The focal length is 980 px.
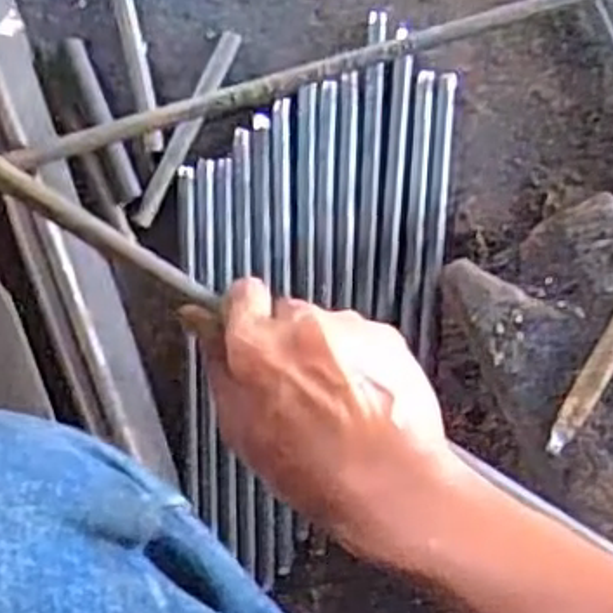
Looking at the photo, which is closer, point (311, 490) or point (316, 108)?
point (311, 490)

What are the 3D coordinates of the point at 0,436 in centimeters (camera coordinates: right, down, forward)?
(-5.5, 2.4, 18.5)

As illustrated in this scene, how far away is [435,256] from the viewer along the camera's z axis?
2.159ft

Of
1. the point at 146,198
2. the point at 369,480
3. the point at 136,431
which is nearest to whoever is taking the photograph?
the point at 369,480

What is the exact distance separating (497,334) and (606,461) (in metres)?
0.105

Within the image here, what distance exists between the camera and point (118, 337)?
2.073 ft

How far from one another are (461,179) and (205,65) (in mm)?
183

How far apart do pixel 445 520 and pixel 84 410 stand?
0.961 ft

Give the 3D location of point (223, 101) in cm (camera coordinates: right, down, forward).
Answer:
(-4.7, -12.0, 61.7)

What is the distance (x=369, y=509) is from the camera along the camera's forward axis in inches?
15.06

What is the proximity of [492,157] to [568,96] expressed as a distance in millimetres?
70

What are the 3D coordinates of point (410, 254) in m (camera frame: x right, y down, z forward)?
(0.070, -0.034, 0.659)

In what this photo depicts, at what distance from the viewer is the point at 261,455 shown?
40.3 cm

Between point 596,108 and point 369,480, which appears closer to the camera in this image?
point 369,480

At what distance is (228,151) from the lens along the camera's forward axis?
0.671m

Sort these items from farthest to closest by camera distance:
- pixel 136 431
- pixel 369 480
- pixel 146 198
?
pixel 146 198
pixel 136 431
pixel 369 480

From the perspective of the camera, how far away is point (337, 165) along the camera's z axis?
0.668 metres

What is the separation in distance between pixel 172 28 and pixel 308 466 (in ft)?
1.280

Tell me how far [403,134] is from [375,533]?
0.357m

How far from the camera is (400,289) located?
2.157ft

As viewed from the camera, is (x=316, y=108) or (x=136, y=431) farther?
(x=316, y=108)

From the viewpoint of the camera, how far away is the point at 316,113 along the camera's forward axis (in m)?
0.671

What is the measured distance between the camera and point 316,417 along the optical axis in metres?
0.394
